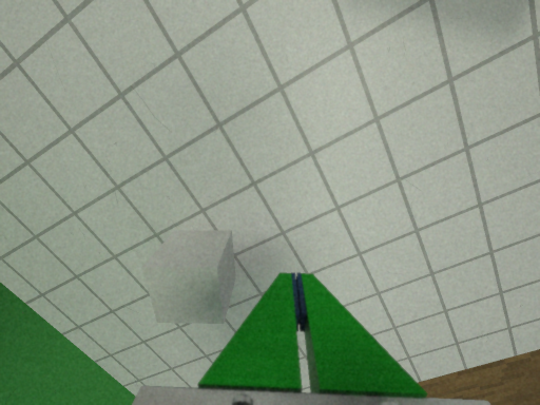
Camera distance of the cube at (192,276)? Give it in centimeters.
It's 11.7 cm away.
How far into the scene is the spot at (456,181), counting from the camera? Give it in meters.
Looks like 0.134 m.
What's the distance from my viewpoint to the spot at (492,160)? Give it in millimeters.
The spot at (492,160) sits about 129 mm away.
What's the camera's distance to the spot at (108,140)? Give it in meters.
Estimated at 0.132 m.
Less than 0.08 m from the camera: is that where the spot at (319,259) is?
No
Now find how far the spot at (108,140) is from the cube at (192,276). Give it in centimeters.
My estimate is 9.4 cm.
